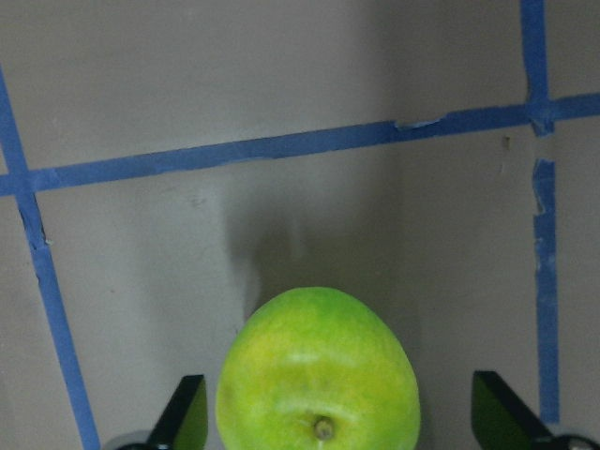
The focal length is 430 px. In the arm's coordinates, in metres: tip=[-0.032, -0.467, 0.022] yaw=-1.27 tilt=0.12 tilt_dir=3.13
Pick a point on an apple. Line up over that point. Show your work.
Apple: at (318, 375)
Spot straight below the gripper: (336, 382)
Error right in the picture ≈ -0.006 m
Error up in the picture ≈ 0.013 m
Picture right, in the arm's axes = (cos(yaw), sin(yaw)) = (cos(-1.27), sin(-1.27)) = (0.296, -0.955)
Picture up, in the arm's axes = (-sin(yaw), cos(yaw)) = (0.955, 0.296)
Move = error right · picture right + error up · picture up = -0.006 · (0.296, -0.955) + 0.013 · (0.955, 0.296) = (0.011, 0.010) m
Goal = tip + move = (-0.032, -0.467) + (0.011, 0.010) = (-0.021, -0.457) m
Distance to move = √(0.011² + 0.010²) = 0.015 m
Lined up already (within 0.02 m)? 0.015 < 0.02, so yes
